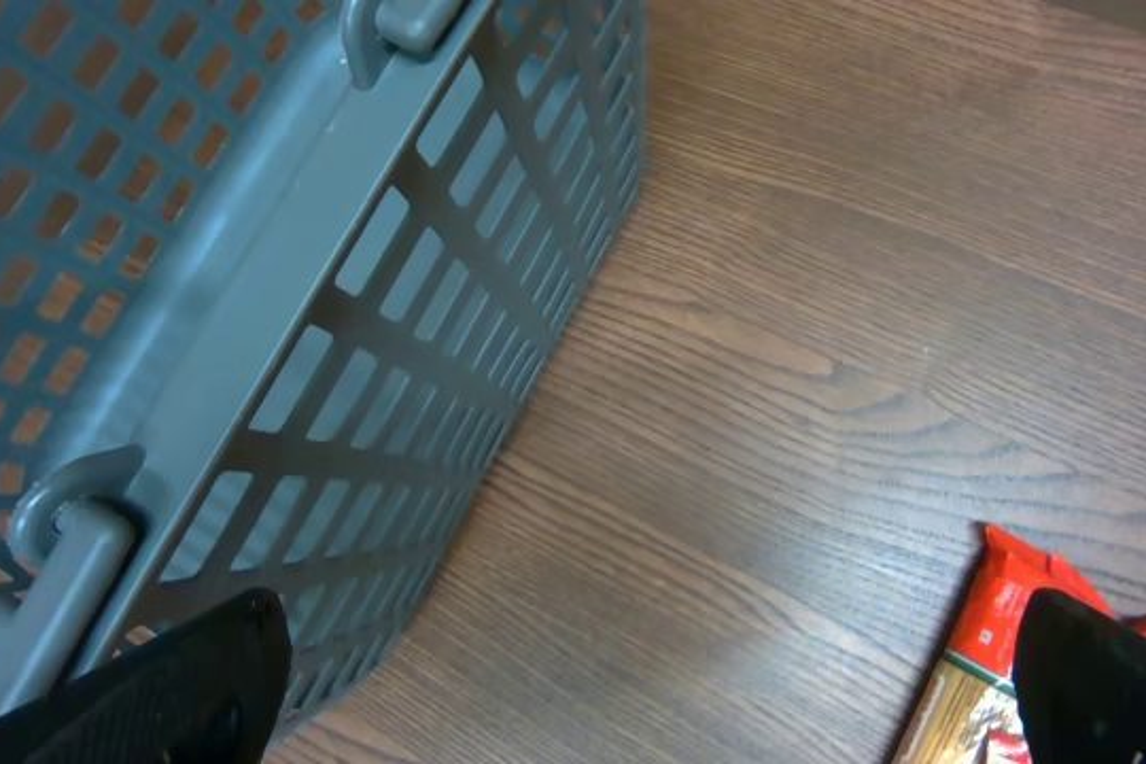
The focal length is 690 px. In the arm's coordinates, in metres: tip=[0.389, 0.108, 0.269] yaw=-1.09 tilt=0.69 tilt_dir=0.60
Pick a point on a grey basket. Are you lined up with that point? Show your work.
Grey basket: pixel (291, 211)
Spot straight below the gripper: (689, 567)
Gap right in the image ≈ -0.072 m
Gap up in the image ≈ 0.076 m
Image right, in the arm's axes = (cos(yaw), sin(yaw)) = (cos(-1.09), sin(-1.09)) = (0.462, -0.887)
Image up, in the arm's axes = (-sin(yaw), cos(yaw)) = (0.887, 0.462)
Move = gap right * image right + gap up * image up = -0.072 * (0.462, -0.887) + 0.076 * (0.887, 0.462) = (0.034, 0.099) m
New position = tip + move = (0.389, 0.108) + (0.034, 0.099) = (0.423, 0.207) m
Length of the move = sqrt(0.034^2 + 0.099^2) = 0.105 m
Lined up (within 0.02 m)? 0.105 >= 0.02, so no
